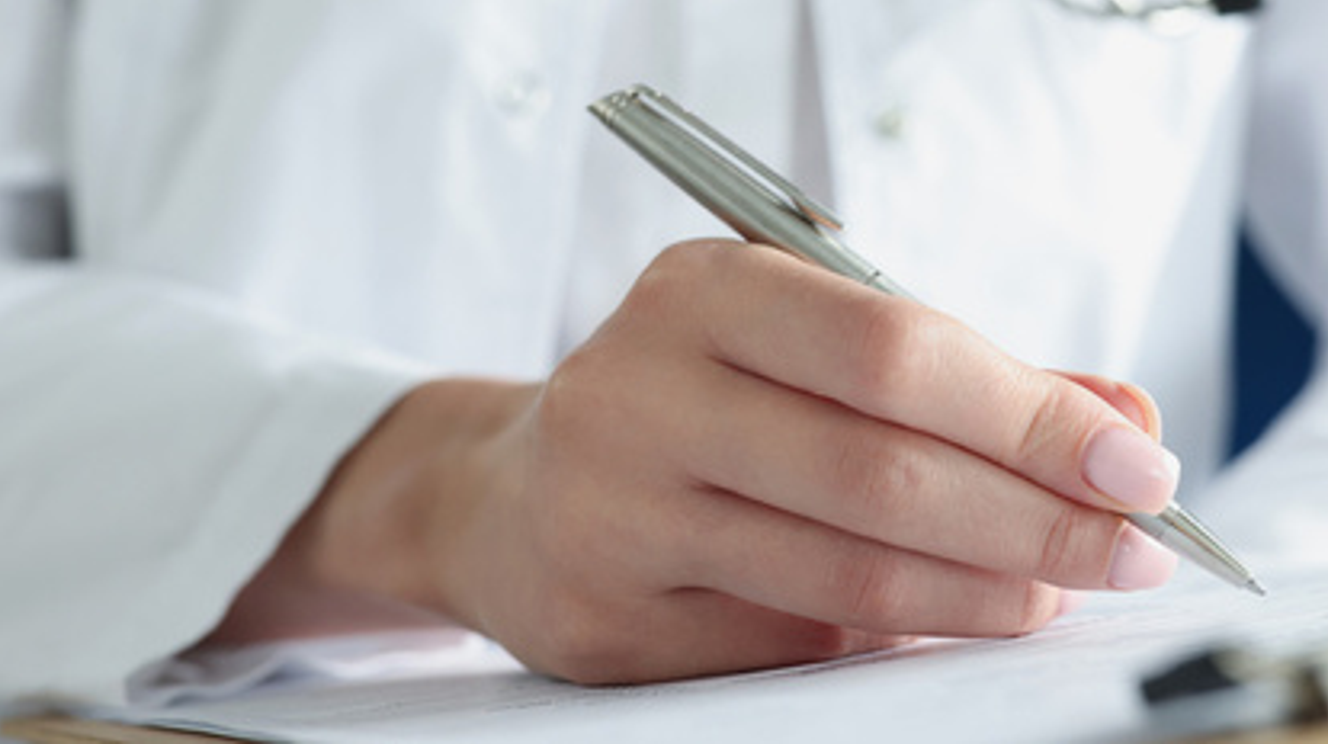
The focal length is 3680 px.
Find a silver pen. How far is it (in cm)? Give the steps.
Position in the image: (819, 242)
Opposite edges: (614, 94), (1262, 594)
Size in pixels = sqrt((1262 - 614)^2 + (594 - 94)^2) = 818 px
Real size ≈ 13.2 cm
Distance = focal length * real size / size in pixels = 3680 * 13.2 / 818 = 59.4 cm
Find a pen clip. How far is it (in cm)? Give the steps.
Position in the image: (739, 158)
Opposite edges: (633, 88), (842, 229)
Size in pixels = sqrt((842 - 633)^2 + (229 - 88)^2) = 252 px
Real size ≈ 4.1 cm
Distance = focal length * real size / size in pixels = 3680 * 4.1 / 252 = 59.9 cm
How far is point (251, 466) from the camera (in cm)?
69.1
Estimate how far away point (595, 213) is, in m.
0.826
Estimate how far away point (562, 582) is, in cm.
61.2
